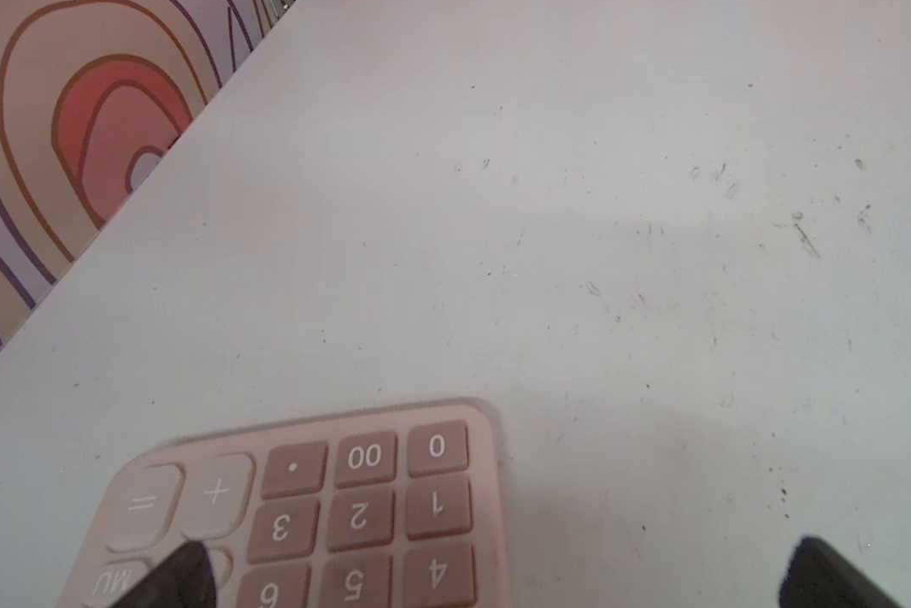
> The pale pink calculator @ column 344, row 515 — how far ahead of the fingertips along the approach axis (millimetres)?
I'd say 51mm.
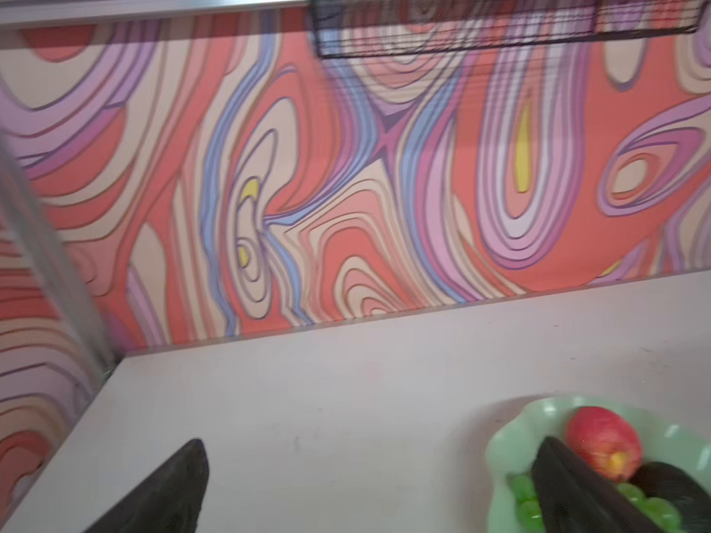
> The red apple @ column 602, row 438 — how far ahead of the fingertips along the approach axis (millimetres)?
I'd say 135mm.
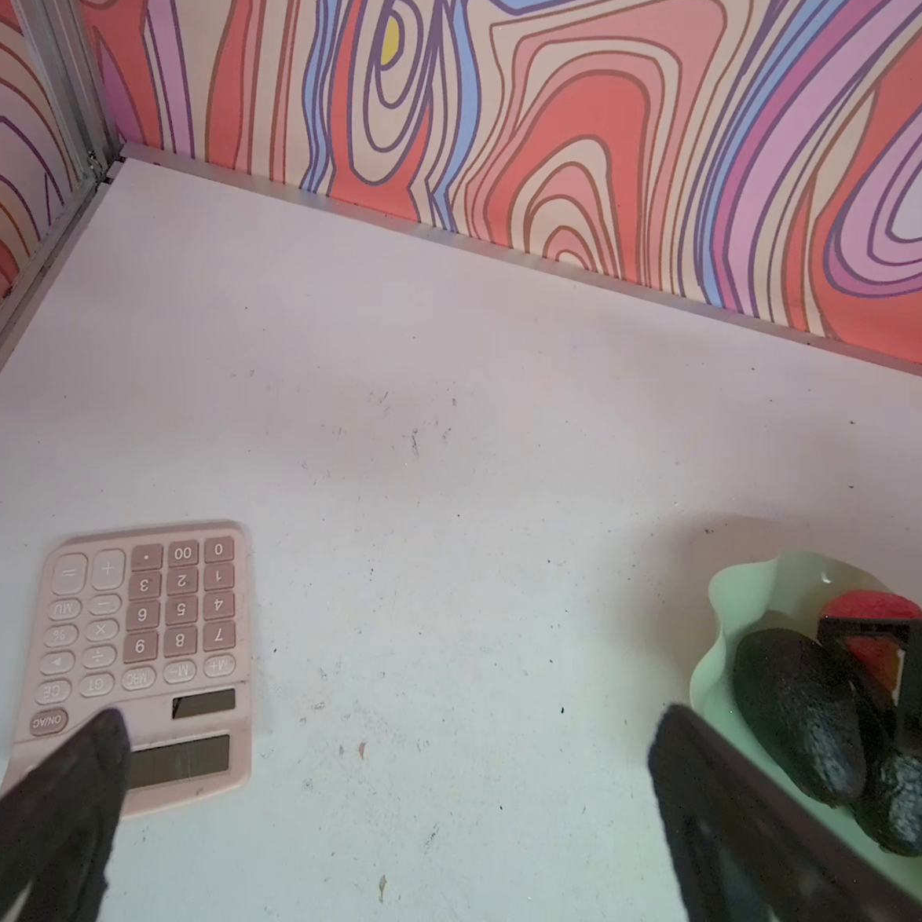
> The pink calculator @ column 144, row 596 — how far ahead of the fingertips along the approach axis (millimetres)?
I'd say 185mm.
